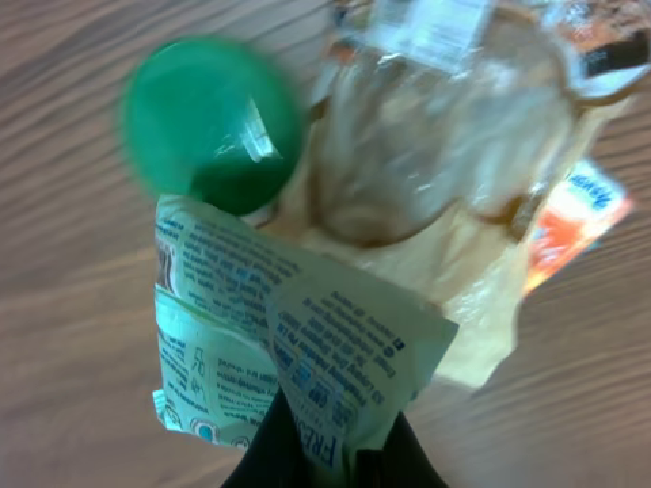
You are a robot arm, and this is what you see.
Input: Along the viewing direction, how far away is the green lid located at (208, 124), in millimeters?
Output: 156 mm
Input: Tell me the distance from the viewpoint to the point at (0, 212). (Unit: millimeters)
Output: 256 mm
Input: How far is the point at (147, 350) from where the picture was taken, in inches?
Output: 11.3 in
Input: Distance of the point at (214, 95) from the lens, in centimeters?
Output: 15.1 cm
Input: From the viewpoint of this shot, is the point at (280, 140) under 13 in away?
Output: Yes
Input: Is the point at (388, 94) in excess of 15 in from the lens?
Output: No
